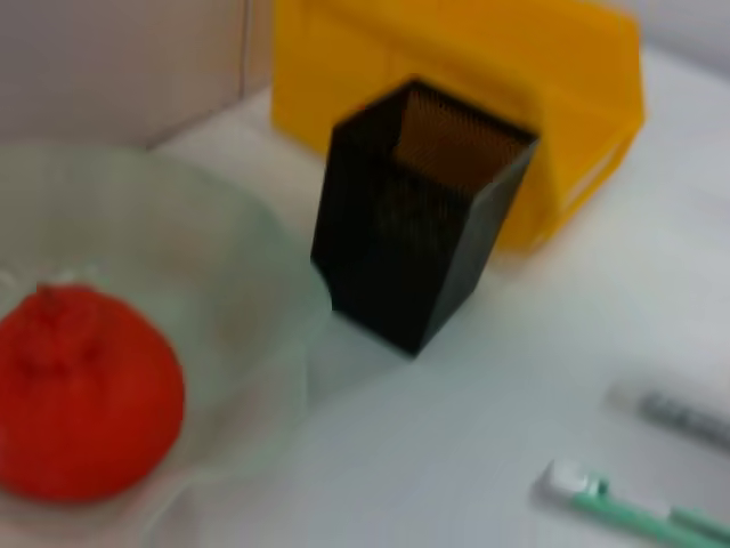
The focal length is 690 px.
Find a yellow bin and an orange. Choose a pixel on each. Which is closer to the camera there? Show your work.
Yellow bin: pixel (501, 91), depth ≈ 34.8 cm
Orange: pixel (78, 393), depth ≈ 24.7 cm
Depths: 24.7 < 34.8
Answer: orange
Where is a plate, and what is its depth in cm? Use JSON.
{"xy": [228, 274], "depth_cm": 33.9}
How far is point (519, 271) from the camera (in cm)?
41.8
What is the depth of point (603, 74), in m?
0.443
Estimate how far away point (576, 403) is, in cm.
35.0
